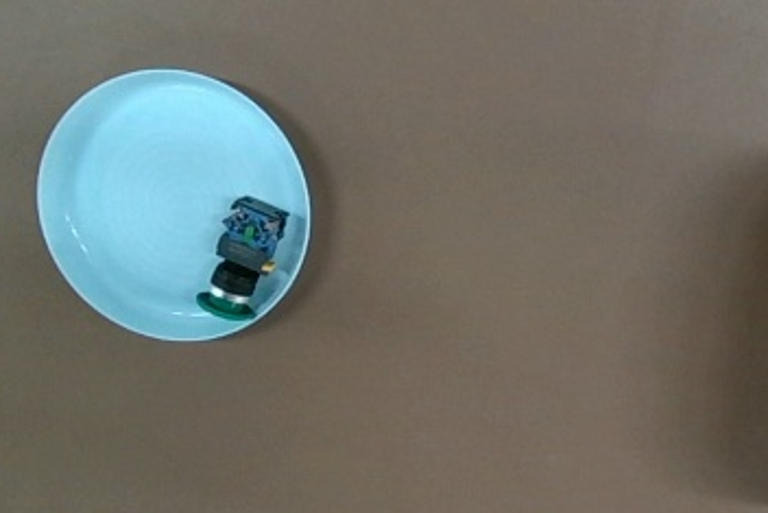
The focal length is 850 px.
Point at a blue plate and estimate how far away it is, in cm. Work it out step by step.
Pixel: (151, 158)
Endpoints: (38, 205), (308, 205)
Size in the image = 308 - 38 = 270 px
True size ≈ 18.4 cm
Distance from the camera = focal length × true size / size in the image = 850 × 18.4 / 270 = 57.9 cm
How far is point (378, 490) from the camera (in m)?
0.623
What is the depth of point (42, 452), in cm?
62.5
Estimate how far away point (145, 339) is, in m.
0.603
